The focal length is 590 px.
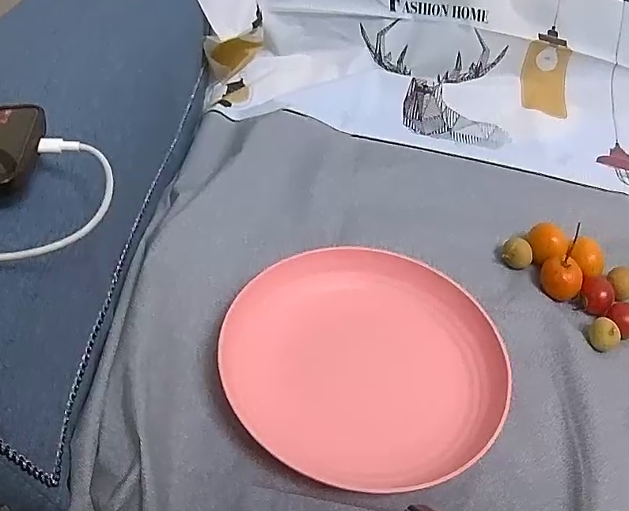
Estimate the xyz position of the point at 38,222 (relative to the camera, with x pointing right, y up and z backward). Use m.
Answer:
(-0.145, 0.022, -0.291)

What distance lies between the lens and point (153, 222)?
46.8cm

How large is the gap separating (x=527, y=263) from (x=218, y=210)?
0.884 ft

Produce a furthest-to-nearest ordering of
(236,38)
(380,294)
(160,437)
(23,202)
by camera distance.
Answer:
(236,38), (380,294), (160,437), (23,202)

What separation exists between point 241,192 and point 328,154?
0.363ft

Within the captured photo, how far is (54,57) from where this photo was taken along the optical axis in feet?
1.325

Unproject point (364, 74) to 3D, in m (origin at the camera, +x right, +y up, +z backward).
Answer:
(0.065, 0.218, -0.686)

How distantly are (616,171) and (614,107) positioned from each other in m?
0.114

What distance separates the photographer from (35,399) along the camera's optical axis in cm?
27.4

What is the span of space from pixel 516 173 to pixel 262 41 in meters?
0.332

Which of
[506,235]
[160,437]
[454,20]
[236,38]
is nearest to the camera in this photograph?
[160,437]

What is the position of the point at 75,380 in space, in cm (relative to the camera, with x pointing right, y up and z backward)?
(-14.3, -7.3, -32.8)

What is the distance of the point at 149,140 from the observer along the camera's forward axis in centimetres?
45.6

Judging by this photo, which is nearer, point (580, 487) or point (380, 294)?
point (580, 487)

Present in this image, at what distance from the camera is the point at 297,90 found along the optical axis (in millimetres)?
656

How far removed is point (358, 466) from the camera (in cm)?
34.4

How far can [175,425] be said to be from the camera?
1.129ft

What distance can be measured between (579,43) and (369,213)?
0.405m

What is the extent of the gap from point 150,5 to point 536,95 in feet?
1.504

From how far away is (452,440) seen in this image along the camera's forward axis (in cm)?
36.1

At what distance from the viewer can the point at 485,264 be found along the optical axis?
0.498 m

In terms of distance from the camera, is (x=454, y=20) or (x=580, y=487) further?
(x=454, y=20)

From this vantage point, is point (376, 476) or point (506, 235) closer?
point (376, 476)
